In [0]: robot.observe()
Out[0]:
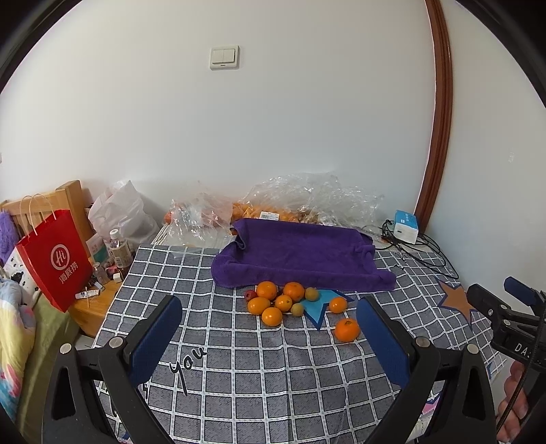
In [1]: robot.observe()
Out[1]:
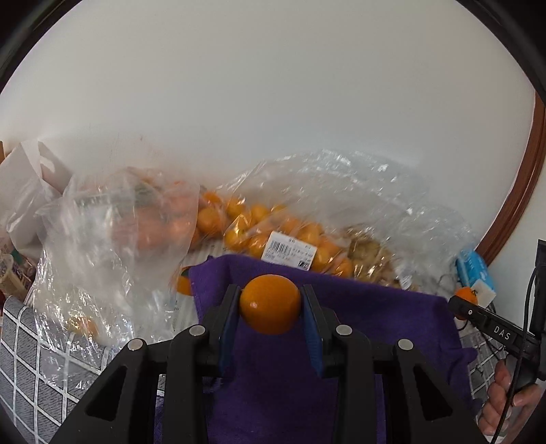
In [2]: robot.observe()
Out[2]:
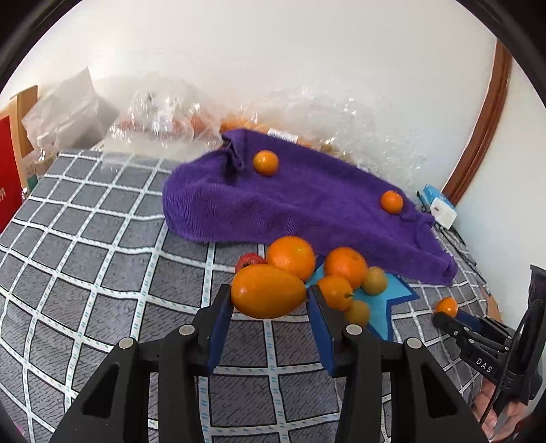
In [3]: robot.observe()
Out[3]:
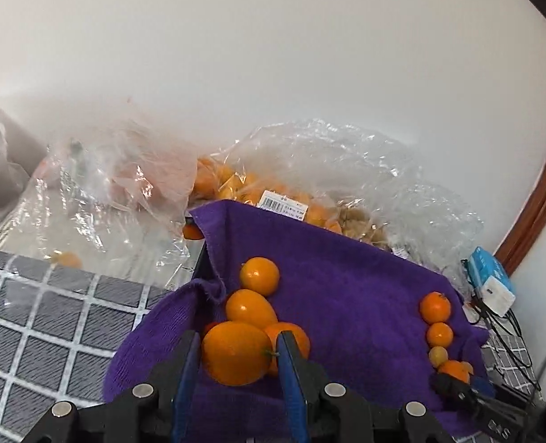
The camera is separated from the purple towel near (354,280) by 30.1 centimetres.
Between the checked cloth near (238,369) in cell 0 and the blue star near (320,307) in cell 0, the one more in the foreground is the checked cloth.
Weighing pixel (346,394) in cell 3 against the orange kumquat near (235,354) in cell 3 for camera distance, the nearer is pixel (346,394) in cell 3.
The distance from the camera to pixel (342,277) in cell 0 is 40.4 centimetres.
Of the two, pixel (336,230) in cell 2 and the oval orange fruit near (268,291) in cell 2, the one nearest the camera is the oval orange fruit near (268,291) in cell 2.
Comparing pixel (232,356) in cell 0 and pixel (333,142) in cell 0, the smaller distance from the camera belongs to pixel (232,356) in cell 0.
